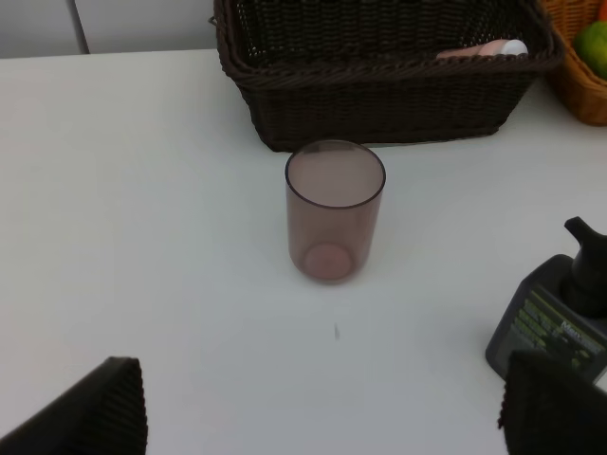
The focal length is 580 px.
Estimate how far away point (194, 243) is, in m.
0.482
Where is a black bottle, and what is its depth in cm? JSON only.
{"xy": [555, 314], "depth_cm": 33.5}
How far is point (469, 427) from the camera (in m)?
0.386
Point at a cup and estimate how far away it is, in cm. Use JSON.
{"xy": [334, 213], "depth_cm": 38.0}
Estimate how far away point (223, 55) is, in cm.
49.2
